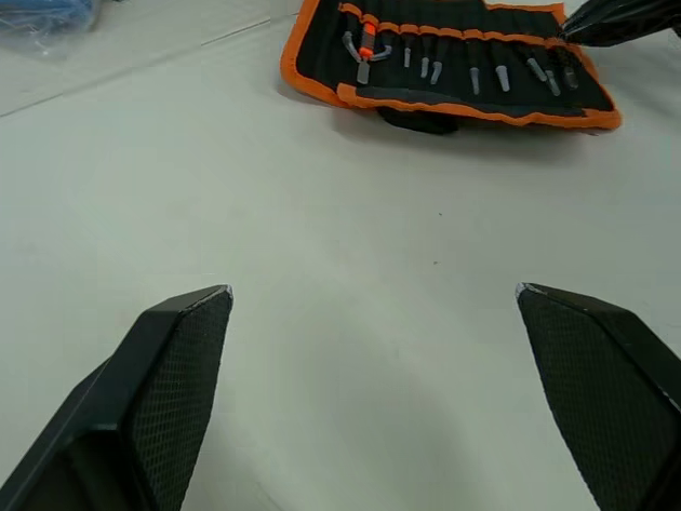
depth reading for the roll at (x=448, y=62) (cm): 27.5
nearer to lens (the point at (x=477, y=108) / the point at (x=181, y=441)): point at (x=181, y=441)
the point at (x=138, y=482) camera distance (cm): 5.8
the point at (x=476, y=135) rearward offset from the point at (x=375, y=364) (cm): 8.8
